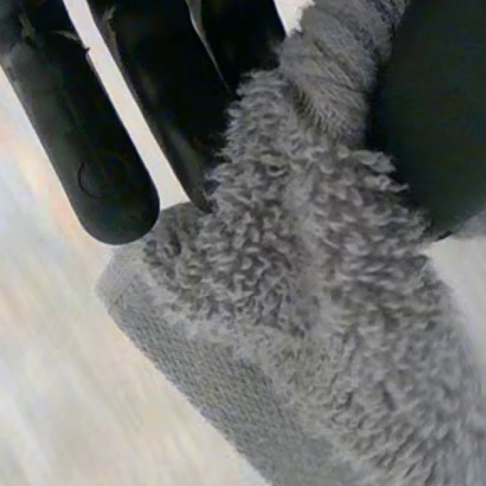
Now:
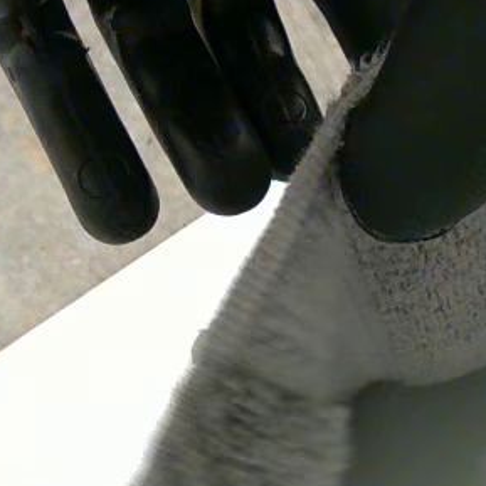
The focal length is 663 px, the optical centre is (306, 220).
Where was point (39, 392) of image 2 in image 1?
out of view
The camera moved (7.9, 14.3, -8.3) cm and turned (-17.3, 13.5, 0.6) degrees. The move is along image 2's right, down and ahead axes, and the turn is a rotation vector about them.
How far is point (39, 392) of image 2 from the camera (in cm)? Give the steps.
Match in image 1: out of view, so can't triangulate
Estimated depth ~ 55.3 cm
